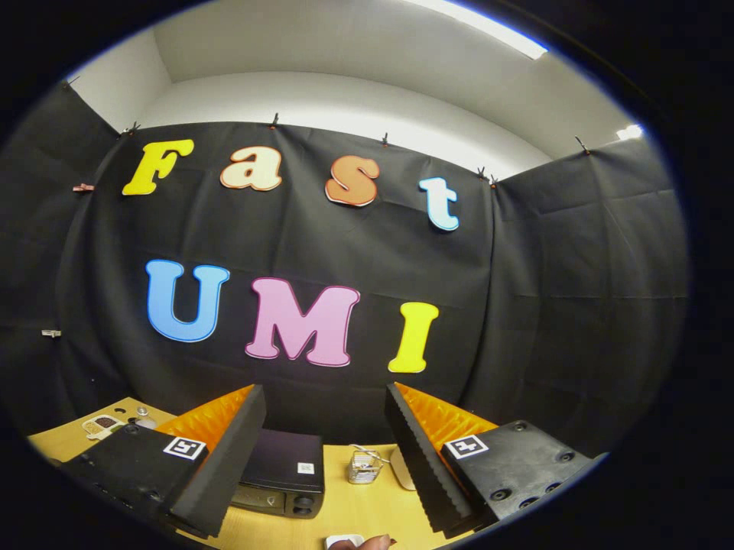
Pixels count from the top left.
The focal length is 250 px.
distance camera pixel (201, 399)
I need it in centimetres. 64.1 centimetres
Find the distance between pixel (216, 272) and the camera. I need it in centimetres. 73.9 centimetres
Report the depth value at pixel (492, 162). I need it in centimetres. 127.9 centimetres
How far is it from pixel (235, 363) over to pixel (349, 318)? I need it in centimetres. 43.3 centimetres
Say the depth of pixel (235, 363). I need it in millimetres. 704 millimetres
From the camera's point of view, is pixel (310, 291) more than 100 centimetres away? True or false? false
